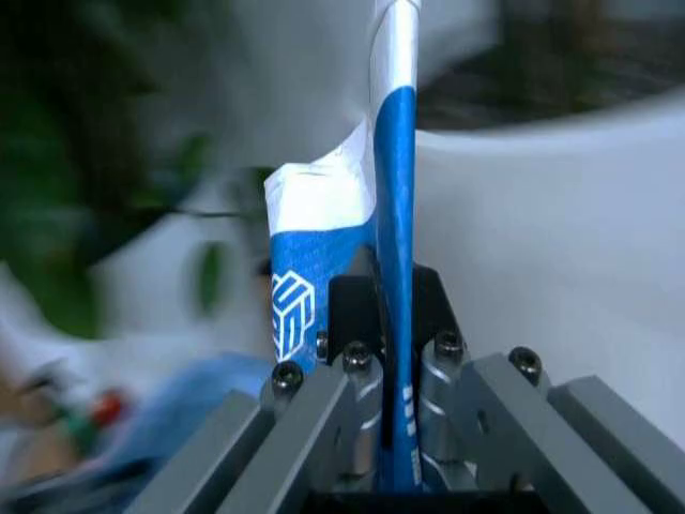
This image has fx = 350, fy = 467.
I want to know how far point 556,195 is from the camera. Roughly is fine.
Approximately 22 centimeters
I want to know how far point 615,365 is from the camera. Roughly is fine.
Approximately 25 centimeters
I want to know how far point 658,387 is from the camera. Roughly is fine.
Approximately 25 centimeters
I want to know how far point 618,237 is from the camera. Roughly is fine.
Approximately 21 centimeters
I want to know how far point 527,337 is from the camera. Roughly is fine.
Approximately 28 centimeters
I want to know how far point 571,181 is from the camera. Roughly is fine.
Approximately 21 centimeters
